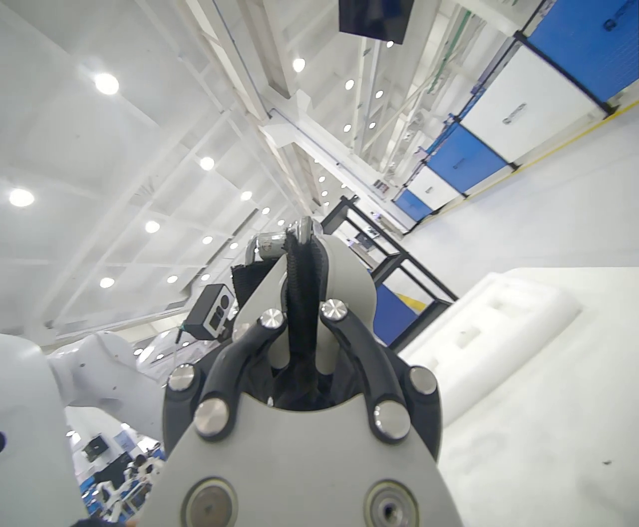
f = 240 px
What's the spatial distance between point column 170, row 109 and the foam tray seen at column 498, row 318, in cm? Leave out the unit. 437.8
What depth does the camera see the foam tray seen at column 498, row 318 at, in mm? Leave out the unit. 384
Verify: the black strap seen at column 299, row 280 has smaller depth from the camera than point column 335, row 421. No.
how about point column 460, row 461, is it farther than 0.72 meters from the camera No.
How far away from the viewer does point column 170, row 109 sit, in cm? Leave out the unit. 335.9
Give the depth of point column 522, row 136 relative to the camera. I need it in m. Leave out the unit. 2.688
